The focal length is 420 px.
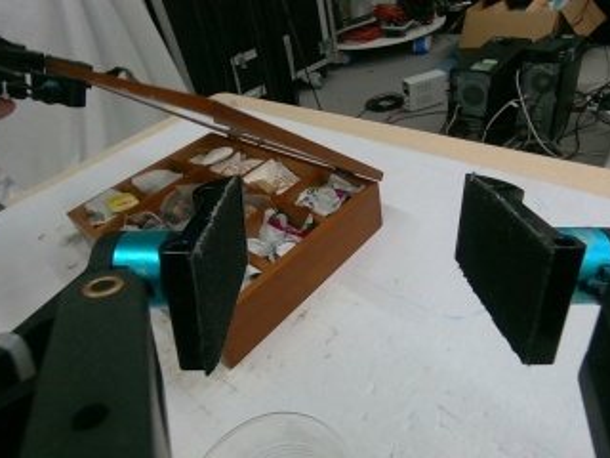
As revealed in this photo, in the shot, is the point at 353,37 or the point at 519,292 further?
the point at 353,37

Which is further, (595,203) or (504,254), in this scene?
(595,203)

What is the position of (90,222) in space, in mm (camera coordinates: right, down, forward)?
(-221, -7, 434)

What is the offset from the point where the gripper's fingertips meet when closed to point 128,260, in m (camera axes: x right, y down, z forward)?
(-0.047, 0.000, -0.030)

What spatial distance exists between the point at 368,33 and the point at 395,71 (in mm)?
372

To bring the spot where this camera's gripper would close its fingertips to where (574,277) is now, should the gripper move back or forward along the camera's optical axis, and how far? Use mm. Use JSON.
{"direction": "back", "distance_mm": 41}

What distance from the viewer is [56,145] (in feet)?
5.482

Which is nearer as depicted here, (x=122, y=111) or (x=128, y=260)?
(x=128, y=260)

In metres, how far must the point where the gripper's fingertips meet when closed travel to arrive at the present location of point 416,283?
0.245

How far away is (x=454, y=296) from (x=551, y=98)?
1536 millimetres

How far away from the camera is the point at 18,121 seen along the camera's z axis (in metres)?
1.572

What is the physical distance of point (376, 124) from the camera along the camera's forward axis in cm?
60.7

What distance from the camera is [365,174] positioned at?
0.370 meters

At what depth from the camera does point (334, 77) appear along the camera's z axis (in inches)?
105.19

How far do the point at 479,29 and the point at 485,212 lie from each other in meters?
2.622

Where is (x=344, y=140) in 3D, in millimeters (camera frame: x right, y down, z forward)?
(53, -119, 556)

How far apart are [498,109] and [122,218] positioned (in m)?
1.526

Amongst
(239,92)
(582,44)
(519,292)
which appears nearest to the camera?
(519,292)

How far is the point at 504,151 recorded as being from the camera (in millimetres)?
491

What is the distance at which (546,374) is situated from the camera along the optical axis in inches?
10.22

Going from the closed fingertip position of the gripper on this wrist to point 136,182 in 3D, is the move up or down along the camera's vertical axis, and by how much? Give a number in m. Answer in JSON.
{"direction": "up", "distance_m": 0.058}

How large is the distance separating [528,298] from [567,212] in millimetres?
351

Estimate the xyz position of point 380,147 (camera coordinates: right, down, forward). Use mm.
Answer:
(96, -103, 522)

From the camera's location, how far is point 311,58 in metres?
2.495

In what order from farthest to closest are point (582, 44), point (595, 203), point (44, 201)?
point (582, 44), point (44, 201), point (595, 203)

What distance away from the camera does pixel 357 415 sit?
0.869ft

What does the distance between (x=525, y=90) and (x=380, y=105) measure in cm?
80.8
